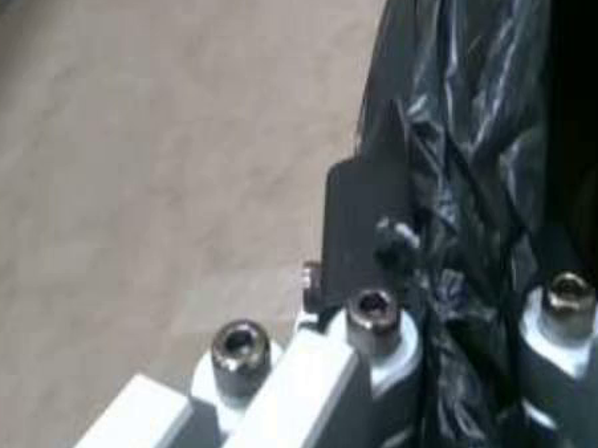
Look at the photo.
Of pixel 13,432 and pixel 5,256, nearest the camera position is pixel 13,432.
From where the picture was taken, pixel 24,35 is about 86 centimetres away.
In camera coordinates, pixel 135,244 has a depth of 61 centimetres.
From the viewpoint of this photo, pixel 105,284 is 59 centimetres away.
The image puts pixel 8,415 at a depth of 55 centimetres.
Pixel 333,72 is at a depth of 67 centimetres.
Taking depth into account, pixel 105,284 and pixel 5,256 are 12 centimetres apart.
